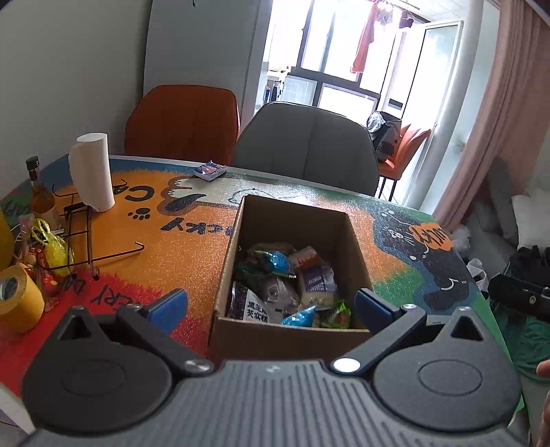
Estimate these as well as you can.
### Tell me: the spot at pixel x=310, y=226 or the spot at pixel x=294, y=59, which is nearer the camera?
the spot at pixel x=310, y=226

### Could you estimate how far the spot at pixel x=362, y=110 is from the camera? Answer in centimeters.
~292.0 cm

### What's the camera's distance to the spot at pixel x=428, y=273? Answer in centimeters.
~44.5 cm

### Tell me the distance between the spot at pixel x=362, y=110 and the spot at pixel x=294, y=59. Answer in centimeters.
~109.1 cm

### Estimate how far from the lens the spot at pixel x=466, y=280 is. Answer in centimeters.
~44.9 cm

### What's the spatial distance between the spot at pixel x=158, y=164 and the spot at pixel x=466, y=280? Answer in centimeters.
~79.3 cm

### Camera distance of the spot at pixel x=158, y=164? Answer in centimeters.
~59.2 cm

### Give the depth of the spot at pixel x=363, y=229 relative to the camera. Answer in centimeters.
~52.6 cm

